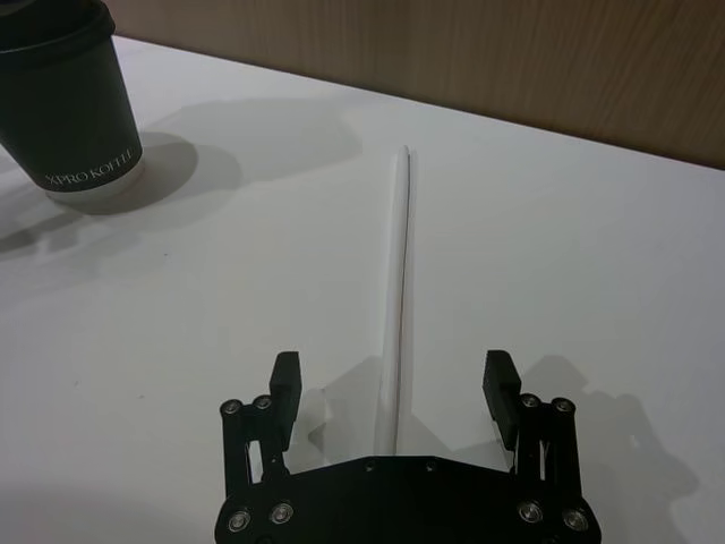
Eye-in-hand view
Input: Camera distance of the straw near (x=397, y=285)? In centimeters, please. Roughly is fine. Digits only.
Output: 23
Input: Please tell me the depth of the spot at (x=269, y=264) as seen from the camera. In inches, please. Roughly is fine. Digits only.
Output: 10
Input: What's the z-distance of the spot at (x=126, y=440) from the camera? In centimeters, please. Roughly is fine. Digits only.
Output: 18
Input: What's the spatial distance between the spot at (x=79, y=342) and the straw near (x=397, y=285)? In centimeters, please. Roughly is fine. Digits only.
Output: 16
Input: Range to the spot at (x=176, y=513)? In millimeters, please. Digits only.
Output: 162
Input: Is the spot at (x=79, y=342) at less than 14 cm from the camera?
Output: No
